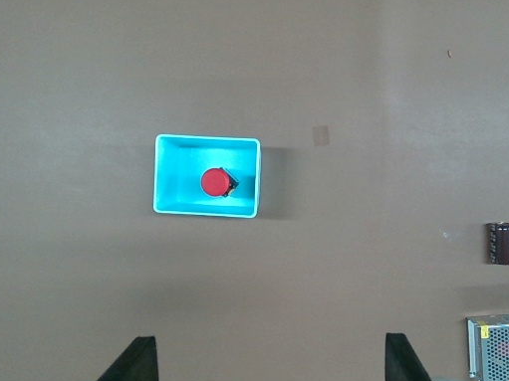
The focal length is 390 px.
The image puts the box at a depth of 57.7 cm.
The image puts the button at a depth of 51.3 cm.
A grasp on the button requires a jaw opening of about 4.4 cm.
